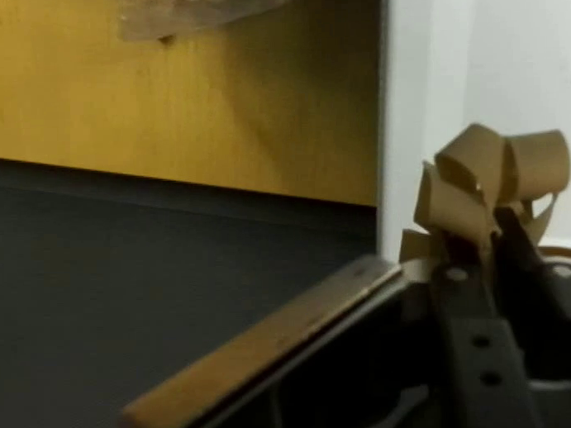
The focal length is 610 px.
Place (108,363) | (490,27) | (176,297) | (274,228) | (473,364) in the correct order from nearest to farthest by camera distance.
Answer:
(473,364)
(490,27)
(108,363)
(176,297)
(274,228)

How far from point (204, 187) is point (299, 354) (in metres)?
0.459

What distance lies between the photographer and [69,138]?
0.564m

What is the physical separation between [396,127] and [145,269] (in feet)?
0.900

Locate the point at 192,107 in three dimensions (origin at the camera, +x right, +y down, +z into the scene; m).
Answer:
(-0.076, -0.089, 0.517)

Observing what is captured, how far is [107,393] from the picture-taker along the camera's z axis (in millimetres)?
421

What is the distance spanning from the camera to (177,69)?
504mm

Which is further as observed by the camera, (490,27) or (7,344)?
(7,344)

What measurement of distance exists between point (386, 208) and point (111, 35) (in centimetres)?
29.2

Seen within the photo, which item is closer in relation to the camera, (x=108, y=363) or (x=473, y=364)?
(x=473, y=364)

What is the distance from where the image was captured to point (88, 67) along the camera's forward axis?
524mm

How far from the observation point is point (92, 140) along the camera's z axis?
559 millimetres

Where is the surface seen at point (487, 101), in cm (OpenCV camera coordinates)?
(10.3, -5.8, 29.7)

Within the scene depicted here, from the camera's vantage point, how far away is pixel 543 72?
28.5 centimetres

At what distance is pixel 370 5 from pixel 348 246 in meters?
0.199

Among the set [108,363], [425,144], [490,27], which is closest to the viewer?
[490,27]

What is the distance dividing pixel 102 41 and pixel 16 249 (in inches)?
7.28

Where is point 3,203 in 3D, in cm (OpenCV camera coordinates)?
(-25.0, -1.0, 58.9)

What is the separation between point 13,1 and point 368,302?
492 mm

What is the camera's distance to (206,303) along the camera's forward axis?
1.572 feet

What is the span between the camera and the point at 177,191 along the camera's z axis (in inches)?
22.01

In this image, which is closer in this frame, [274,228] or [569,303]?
[569,303]

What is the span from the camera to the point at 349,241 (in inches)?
20.53
